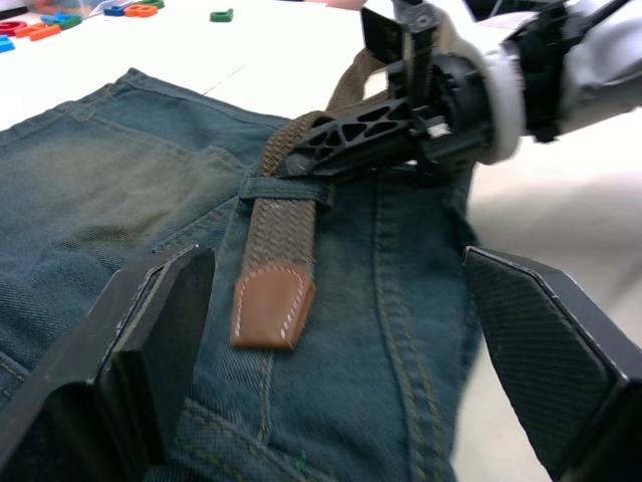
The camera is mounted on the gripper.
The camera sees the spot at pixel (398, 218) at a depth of 21.4 centimeters.
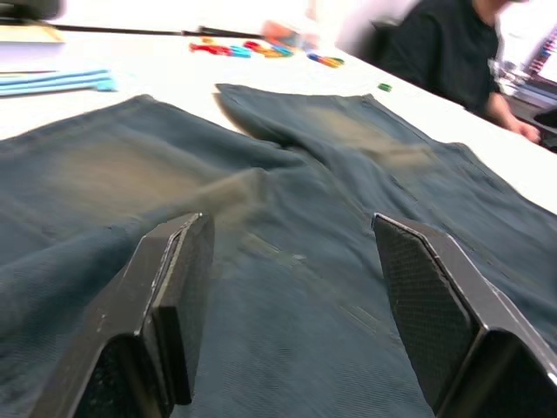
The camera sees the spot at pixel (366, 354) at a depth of 17.7 centimeters.
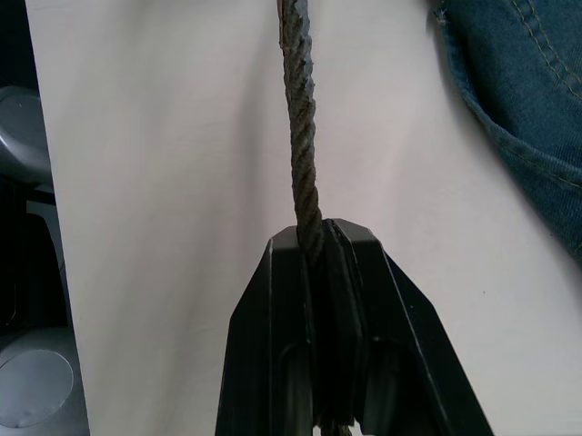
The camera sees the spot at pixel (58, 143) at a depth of 20.5 centimeters.
